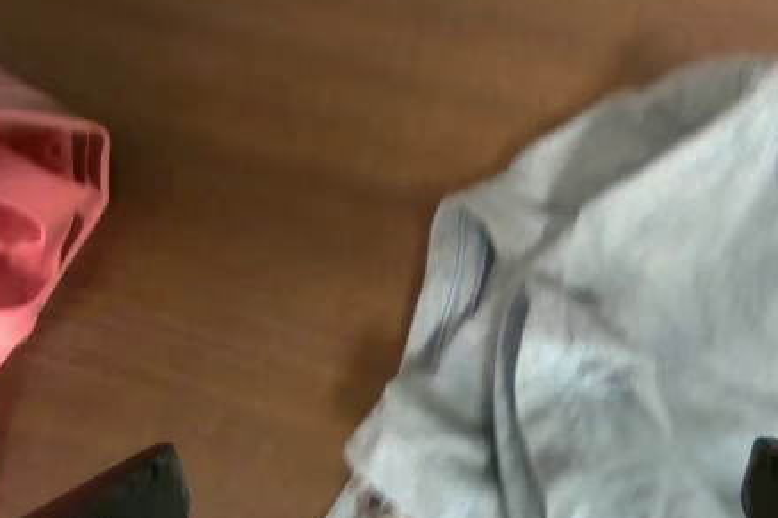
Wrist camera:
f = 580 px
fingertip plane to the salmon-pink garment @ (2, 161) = 4.9 inches
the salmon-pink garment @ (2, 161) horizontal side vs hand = left
